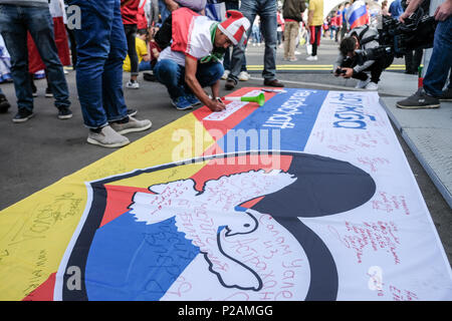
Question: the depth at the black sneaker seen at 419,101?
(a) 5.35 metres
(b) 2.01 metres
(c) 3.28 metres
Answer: (c)

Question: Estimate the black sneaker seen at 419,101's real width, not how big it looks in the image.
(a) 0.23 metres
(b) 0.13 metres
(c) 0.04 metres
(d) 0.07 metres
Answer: (b)

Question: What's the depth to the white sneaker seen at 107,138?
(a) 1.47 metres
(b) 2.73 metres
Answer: (b)

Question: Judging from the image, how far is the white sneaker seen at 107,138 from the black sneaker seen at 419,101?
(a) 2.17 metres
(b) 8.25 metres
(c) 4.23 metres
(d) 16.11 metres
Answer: (a)

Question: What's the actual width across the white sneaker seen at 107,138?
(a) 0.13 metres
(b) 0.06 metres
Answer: (a)

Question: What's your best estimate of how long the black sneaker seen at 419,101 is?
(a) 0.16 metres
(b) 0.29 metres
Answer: (b)

